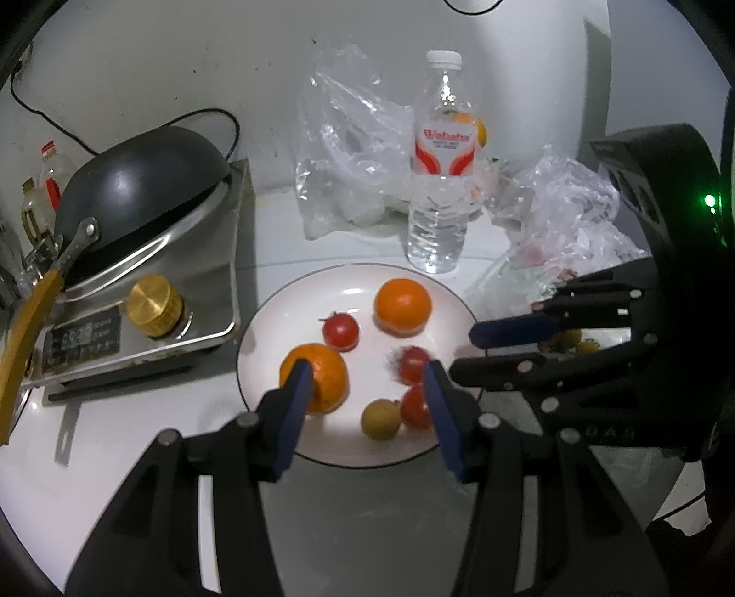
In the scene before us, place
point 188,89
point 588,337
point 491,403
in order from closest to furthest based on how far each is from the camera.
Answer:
point 491,403 → point 588,337 → point 188,89

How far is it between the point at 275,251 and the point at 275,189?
251 mm

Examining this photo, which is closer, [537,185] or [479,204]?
[537,185]

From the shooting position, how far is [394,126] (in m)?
0.240

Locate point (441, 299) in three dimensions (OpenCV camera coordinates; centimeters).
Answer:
(6.3, 0.2, 22.7)

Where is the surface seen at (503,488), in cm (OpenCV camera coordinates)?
(3.2, 4.5, 4.8)

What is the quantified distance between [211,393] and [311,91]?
0.337 meters

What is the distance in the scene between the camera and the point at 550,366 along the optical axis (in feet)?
0.323

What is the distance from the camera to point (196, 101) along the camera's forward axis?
0.356m

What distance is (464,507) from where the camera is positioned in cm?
12.7

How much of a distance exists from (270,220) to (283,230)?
0.049 m

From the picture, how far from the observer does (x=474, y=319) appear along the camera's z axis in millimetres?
199

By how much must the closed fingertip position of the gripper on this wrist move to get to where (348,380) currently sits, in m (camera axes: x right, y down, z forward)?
(-0.011, 0.021, 0.050)

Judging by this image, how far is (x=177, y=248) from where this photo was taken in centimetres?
20.8

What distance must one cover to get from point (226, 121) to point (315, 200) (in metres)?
0.301

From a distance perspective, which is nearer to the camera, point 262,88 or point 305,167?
point 305,167

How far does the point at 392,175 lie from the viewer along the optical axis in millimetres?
277

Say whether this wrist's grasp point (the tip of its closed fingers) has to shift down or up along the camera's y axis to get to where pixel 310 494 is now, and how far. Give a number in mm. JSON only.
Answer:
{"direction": "down", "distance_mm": 88}

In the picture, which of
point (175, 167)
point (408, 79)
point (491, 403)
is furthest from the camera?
point (408, 79)

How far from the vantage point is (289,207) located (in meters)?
0.441

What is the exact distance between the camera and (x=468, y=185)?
0.778 ft

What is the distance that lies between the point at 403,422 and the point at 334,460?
0.164 feet

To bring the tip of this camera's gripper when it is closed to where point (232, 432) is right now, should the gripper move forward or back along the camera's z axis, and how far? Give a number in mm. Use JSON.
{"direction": "back", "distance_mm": 62}

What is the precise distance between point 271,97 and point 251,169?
0.152 m

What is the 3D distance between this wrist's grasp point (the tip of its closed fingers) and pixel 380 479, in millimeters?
81

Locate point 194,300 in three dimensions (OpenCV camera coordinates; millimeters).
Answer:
(-118, 3, 169)

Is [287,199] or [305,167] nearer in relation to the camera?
[305,167]
